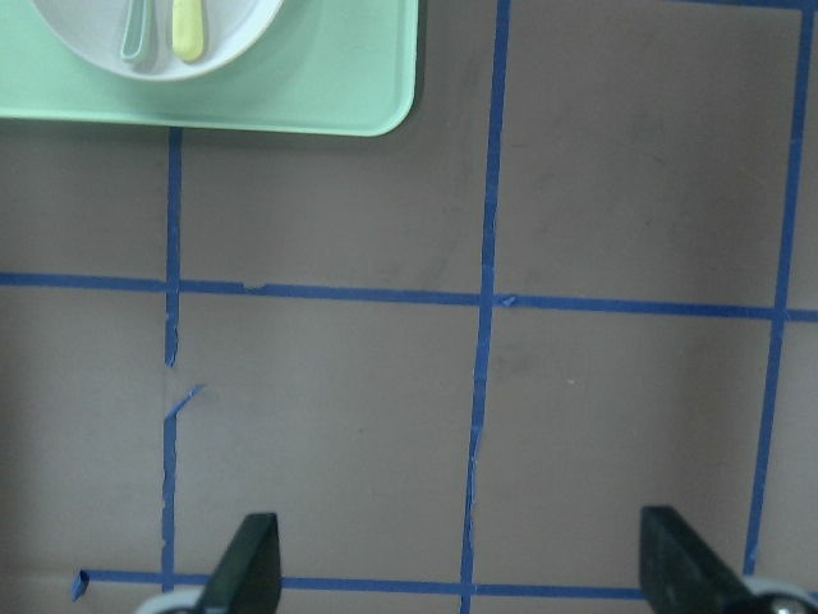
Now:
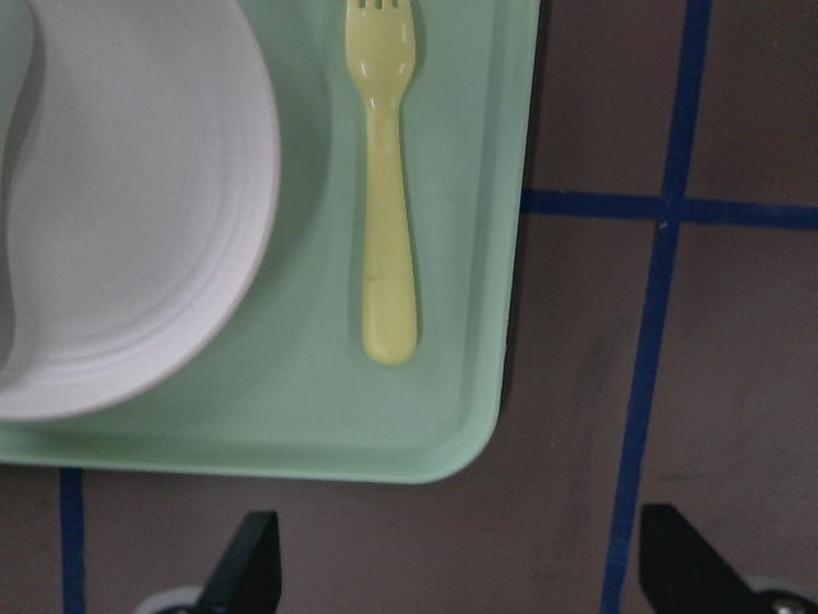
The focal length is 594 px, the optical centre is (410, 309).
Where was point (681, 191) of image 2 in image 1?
out of view
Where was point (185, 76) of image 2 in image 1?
out of view
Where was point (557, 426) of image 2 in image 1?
[451, 114]
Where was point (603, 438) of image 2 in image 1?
[477, 121]
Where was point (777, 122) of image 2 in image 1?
out of view
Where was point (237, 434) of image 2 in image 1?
[272, 118]
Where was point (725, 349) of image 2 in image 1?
[542, 68]
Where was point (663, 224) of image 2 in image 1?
out of view
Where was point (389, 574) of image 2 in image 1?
[359, 206]
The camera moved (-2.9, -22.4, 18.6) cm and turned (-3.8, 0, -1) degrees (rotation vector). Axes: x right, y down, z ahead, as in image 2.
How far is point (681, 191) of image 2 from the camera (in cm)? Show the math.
In image 1: out of view, so can't triangulate
Estimated depth ≈ 23.4 cm
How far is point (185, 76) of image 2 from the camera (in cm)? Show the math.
In image 1: out of view, so can't triangulate
Estimated depth ≈ 21.6 cm
